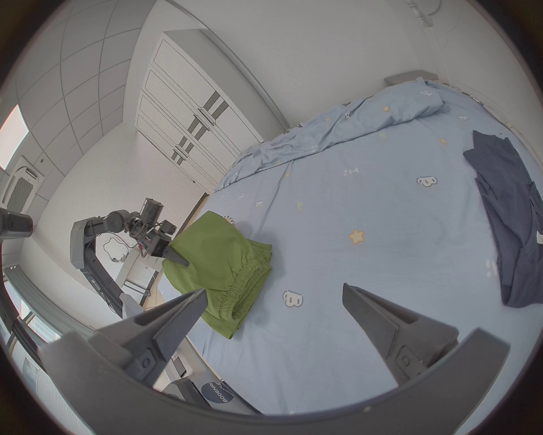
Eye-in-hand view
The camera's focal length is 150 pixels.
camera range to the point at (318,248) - 0.35 m.
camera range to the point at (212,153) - 1.66 m.
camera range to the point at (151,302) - 2.15 m.
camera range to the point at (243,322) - 0.33 m.
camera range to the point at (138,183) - 2.39 m.
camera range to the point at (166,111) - 1.26 m.
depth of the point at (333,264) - 0.30 m.
